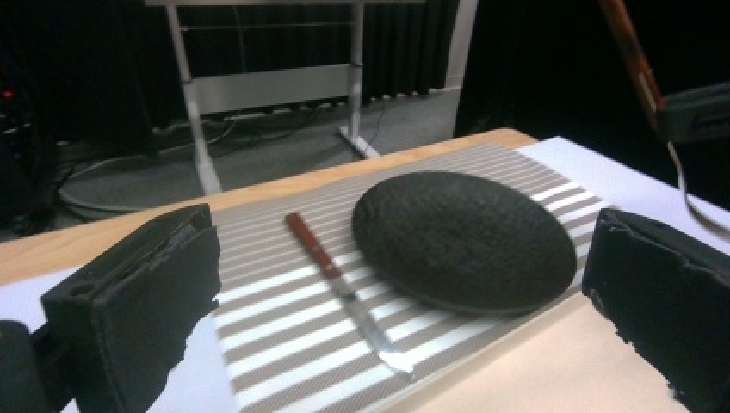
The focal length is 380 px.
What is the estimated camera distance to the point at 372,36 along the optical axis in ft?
7.23

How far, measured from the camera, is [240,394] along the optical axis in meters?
0.24

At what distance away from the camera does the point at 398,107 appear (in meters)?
2.43

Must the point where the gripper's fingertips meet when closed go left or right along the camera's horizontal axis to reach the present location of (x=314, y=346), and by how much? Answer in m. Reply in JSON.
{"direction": "left", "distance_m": 0.046}

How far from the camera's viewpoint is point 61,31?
131.1 cm

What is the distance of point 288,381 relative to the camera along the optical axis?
247mm

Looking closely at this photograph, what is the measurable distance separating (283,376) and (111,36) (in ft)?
4.78

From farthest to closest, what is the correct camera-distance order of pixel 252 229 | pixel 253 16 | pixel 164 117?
pixel 164 117, pixel 253 16, pixel 252 229

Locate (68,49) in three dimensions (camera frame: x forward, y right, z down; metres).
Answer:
(1.342, -1.075, -0.573)

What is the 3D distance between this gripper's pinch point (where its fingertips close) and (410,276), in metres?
0.20

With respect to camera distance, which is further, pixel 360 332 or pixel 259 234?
pixel 259 234

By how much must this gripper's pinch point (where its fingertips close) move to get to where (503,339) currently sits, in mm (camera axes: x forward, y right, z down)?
(150, 88, 87)

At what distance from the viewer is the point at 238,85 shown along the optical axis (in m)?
1.59

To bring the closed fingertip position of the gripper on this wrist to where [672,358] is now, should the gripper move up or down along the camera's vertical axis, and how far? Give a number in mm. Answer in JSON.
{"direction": "down", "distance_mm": 20}

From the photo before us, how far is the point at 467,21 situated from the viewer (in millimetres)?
2560

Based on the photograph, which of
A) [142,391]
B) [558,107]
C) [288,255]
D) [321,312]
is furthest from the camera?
[558,107]

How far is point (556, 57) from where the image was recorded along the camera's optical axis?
45.39 inches

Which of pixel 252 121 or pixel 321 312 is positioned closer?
pixel 321 312

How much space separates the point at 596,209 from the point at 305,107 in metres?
2.02

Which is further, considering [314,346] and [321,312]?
[321,312]

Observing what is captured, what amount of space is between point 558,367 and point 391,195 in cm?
21.9

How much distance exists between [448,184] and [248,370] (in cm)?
28.4

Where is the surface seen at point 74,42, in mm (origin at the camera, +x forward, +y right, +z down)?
(1314, -1028, -585)

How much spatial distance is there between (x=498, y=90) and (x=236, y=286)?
1.37 m

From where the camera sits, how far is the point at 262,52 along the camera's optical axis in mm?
1833

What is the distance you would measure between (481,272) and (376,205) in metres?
0.12

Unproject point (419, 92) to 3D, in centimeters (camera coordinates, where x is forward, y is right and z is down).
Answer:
(262.5, 37.9, -80.9)
